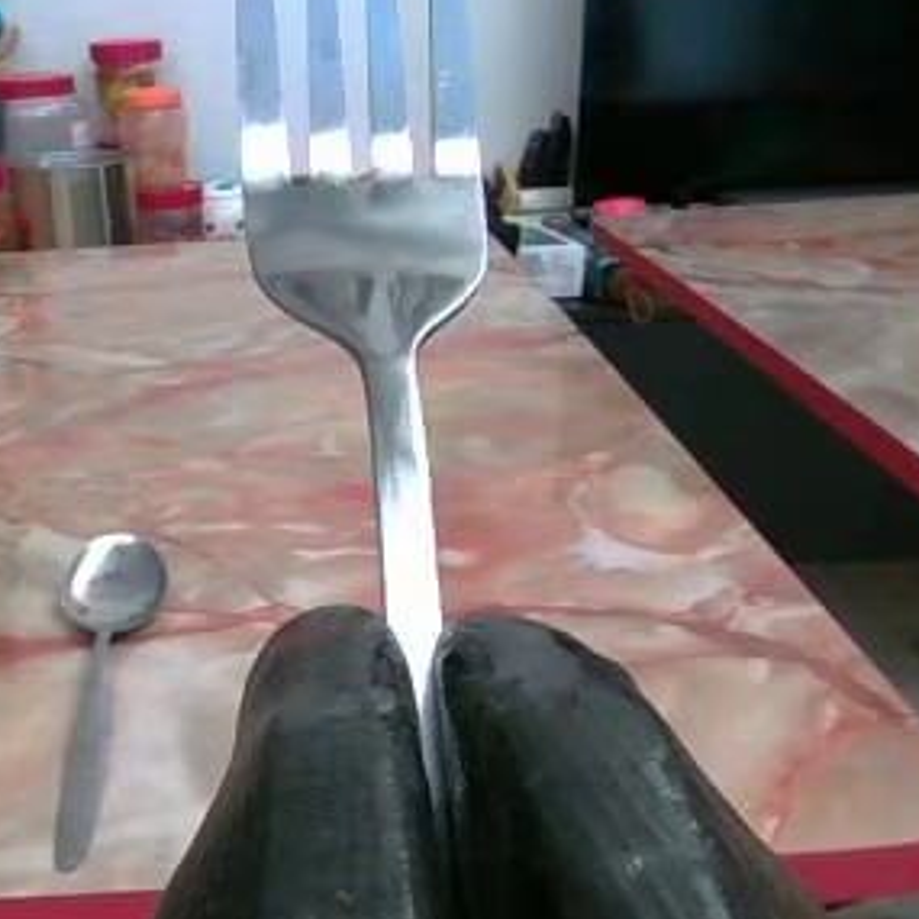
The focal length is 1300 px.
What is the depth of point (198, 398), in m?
0.749
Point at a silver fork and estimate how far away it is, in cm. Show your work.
Location: (372, 256)
Edge pixels: (252, 267), (484, 250)
Size in pixels = sqrt((484 - 252)**2 + (267 - 250)**2) = 233 px
True size ~ 2.3 cm
Distance = focal length * true size / size in pixels = 1300 * 2.3 / 233 = 12.8 cm
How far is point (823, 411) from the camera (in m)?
0.715
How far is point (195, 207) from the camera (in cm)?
164.7
